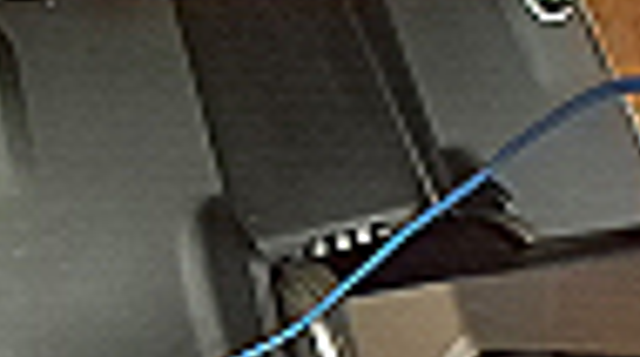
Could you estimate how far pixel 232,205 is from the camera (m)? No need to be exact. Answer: 0.46m
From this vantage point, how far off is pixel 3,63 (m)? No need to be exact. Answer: 0.40m
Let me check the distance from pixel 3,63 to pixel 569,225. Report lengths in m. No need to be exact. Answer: 0.47m
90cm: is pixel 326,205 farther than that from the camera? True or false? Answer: False
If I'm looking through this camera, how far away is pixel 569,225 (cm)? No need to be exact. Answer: 55cm
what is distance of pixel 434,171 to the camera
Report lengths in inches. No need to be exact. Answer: 21in
